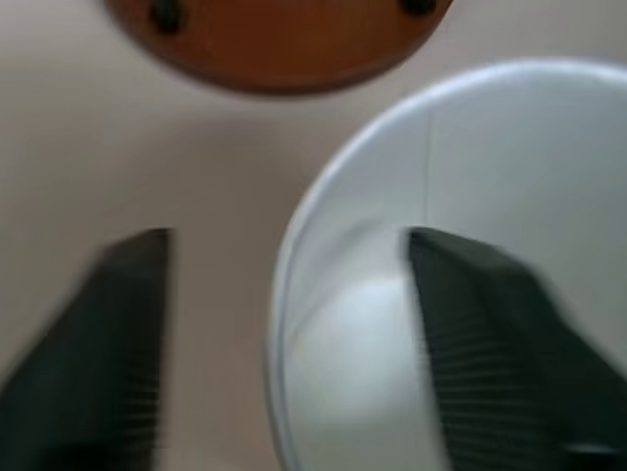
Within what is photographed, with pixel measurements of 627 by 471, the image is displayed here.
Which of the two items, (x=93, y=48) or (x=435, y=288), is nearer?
(x=435, y=288)

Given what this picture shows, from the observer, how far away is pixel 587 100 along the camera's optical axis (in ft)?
0.33

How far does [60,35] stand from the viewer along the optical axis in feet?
0.57

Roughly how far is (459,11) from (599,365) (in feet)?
0.46

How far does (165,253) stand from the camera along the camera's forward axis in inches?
3.93

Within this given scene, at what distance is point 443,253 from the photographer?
0.322 ft

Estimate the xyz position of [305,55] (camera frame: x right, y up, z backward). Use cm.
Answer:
(-0.2, 4.6, -17.4)

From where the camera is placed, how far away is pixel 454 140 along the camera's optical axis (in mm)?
111

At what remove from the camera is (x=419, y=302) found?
0.11m

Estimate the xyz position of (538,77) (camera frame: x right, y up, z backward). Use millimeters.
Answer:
(31, 22, -99)

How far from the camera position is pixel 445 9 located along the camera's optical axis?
0.18 metres

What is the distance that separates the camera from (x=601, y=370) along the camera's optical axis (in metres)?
0.07

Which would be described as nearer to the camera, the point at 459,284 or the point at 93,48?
the point at 459,284

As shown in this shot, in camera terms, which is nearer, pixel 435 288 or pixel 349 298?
pixel 435 288

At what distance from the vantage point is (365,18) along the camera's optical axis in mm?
179

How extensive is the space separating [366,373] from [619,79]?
0.258 feet

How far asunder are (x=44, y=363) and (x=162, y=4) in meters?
0.11

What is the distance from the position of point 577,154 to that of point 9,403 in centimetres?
8.7

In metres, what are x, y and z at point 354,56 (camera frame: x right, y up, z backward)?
(0.010, 0.045, -0.176)

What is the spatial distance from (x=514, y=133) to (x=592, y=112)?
0.01 m
